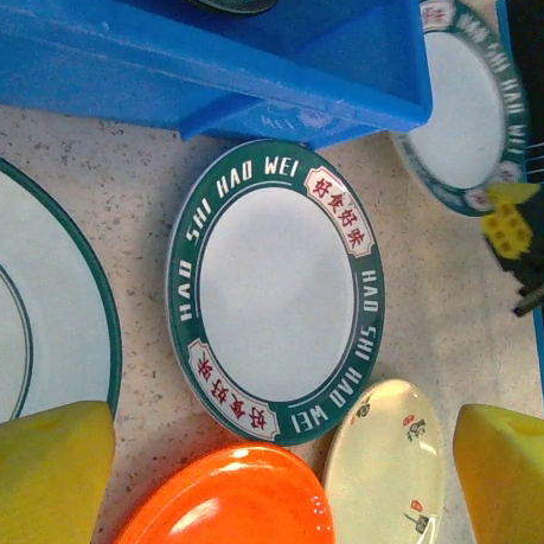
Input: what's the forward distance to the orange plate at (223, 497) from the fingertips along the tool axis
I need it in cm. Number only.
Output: 8.9
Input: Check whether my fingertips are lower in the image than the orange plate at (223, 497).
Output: no
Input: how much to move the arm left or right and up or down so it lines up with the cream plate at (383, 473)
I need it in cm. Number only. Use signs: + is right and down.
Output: 7.7, 23.0
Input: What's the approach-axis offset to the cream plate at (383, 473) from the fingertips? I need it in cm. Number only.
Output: 17.0
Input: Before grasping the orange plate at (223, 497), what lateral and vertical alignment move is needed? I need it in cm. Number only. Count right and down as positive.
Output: -3.0, 14.7
